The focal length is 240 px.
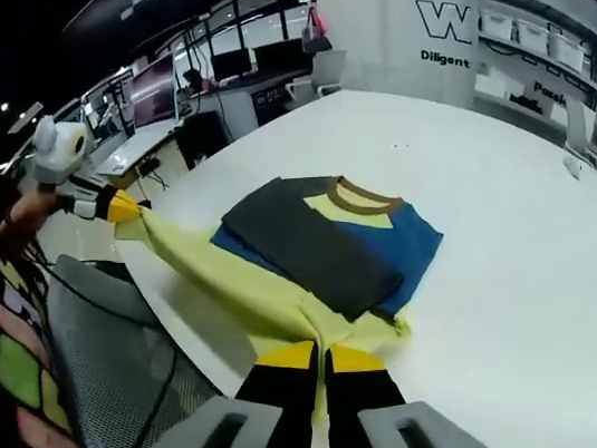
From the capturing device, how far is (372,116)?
0.702 m

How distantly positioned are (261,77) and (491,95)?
223.7cm

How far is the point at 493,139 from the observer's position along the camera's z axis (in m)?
0.517

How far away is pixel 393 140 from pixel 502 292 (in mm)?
454

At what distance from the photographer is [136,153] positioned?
0.543m

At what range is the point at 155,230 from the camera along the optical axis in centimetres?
23.9

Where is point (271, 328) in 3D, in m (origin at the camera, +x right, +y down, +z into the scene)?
(-0.017, 0.063, 0.133)

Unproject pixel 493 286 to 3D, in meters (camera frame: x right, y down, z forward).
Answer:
(0.255, 0.080, 0.222)

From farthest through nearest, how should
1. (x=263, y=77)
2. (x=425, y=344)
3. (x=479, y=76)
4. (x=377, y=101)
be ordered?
(x=263, y=77) > (x=479, y=76) > (x=377, y=101) > (x=425, y=344)

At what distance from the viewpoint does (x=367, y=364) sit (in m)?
0.080

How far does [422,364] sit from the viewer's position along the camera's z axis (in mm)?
186

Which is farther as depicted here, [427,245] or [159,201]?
[159,201]

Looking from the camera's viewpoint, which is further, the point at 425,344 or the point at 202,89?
the point at 202,89

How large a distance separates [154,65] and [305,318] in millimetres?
856

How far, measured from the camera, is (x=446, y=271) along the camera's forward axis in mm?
259

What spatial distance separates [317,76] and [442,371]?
253.8 centimetres

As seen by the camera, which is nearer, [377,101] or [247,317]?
[247,317]

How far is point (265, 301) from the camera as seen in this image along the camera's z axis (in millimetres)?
139

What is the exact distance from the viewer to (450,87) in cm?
181.1

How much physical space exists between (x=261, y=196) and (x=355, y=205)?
16.4cm

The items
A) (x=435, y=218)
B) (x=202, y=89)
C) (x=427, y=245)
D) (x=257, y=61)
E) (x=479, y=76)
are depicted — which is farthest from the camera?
(x=257, y=61)

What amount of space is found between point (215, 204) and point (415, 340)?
0.424 metres

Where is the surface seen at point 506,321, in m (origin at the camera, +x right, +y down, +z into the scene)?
(0.250, 0.116, 0.184)
